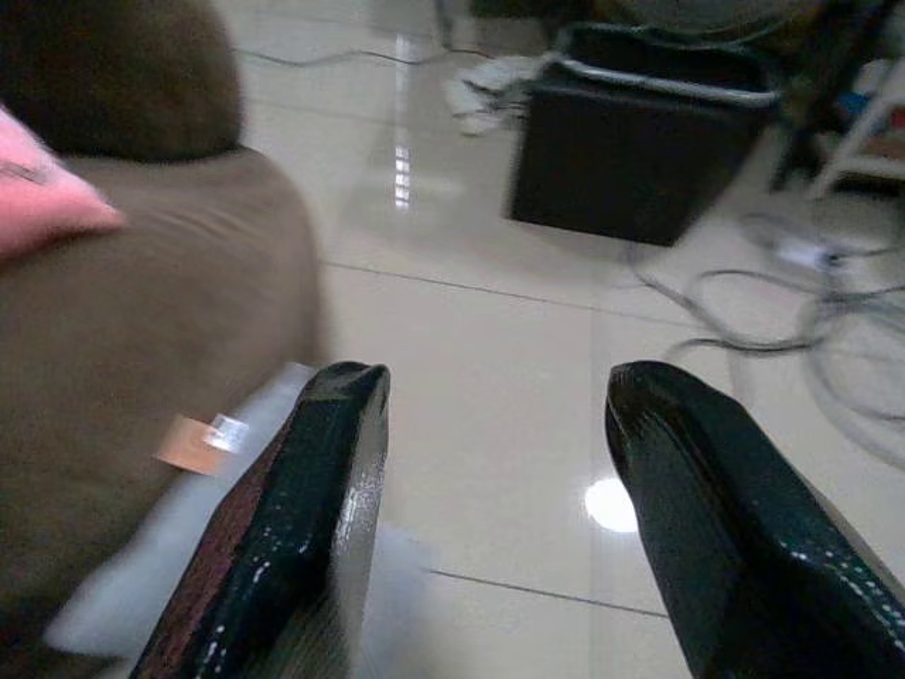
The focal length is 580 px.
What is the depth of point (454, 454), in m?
0.90
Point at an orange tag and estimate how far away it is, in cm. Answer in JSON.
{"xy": [187, 449], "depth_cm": 50.7}
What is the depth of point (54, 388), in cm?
49.2
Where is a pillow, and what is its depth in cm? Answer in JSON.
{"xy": [48, 204], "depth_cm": 56.9}
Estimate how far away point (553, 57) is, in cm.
104.3
